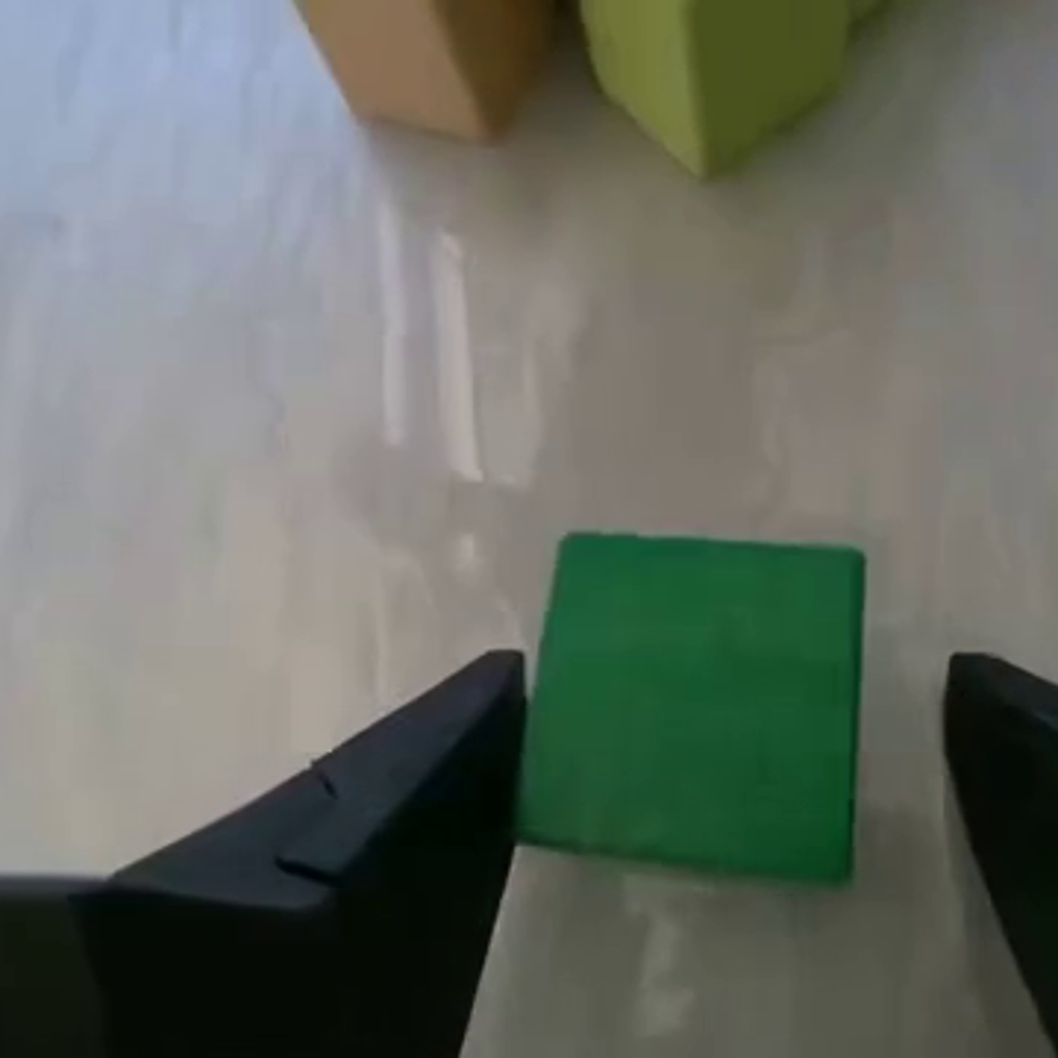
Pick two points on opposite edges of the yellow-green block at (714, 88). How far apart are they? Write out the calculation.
True size ≈ 3.4 cm
Edge pixels: (601, 88), (836, 88)
Apparent size = 836 − 601 = 235 px
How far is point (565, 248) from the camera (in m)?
0.132
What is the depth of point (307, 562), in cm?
12.1
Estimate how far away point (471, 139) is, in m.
0.141
